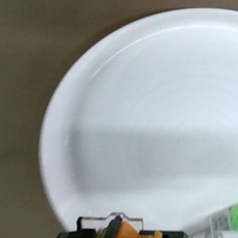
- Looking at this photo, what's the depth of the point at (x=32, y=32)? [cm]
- 22.7 cm.
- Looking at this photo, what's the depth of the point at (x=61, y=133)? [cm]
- 24.0 cm.
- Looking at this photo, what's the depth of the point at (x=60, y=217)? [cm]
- 25.3 cm.
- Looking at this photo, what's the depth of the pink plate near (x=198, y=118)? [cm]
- 23.1 cm.
